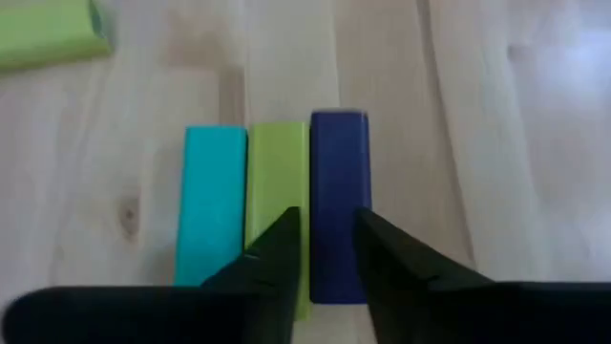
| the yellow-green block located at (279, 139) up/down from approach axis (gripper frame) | 23 millimeters up |
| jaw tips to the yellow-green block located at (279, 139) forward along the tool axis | 28 millimeters |
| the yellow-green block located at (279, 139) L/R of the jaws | left |
